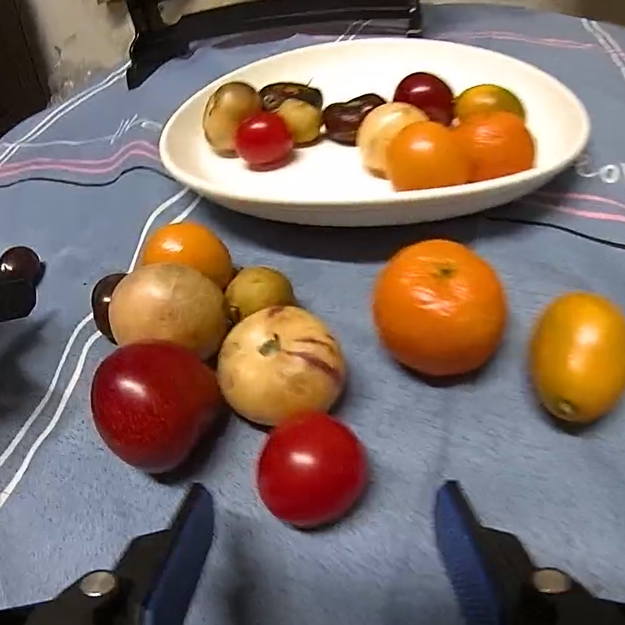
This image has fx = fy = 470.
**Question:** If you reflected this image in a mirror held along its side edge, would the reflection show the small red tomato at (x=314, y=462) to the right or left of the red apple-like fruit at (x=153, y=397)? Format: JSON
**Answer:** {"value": "left"}

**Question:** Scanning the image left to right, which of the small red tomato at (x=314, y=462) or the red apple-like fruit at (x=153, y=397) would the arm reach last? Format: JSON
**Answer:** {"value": "the small red tomato"}

